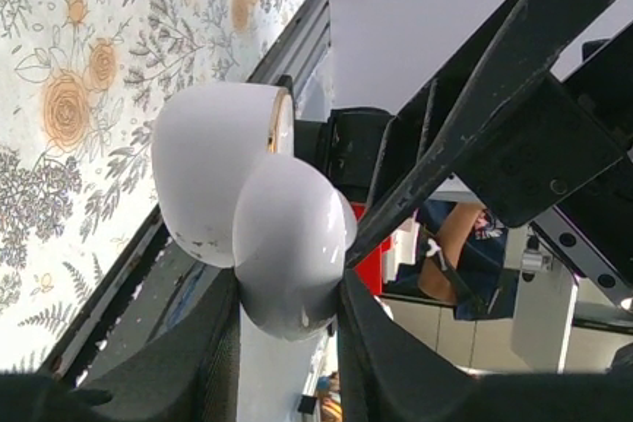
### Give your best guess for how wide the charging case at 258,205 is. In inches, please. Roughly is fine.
My estimate is 1 inch.

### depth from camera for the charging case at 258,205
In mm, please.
The charging case at 258,205 sits about 120 millimeters away.

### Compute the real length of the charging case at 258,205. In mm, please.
I'd put the charging case at 258,205 at 36 millimeters.

